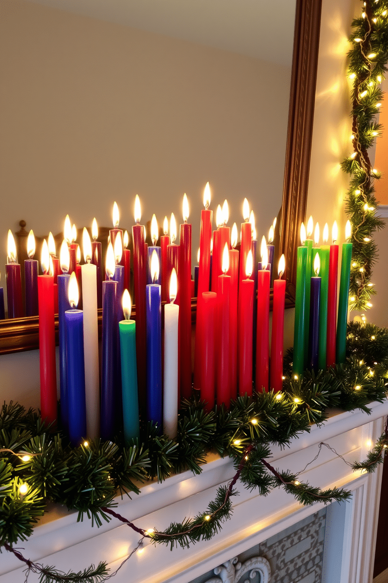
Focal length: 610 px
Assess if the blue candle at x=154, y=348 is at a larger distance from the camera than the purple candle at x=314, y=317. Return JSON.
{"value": false}
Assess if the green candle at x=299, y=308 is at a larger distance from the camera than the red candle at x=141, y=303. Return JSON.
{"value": true}
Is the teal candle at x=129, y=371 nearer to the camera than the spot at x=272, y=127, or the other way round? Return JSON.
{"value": "teal candle at x=129, y=371"}
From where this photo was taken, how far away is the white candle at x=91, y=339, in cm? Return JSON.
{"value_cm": 80.5}
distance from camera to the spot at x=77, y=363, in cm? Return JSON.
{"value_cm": 77.4}
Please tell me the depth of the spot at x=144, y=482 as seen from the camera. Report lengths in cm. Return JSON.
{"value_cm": 77.9}
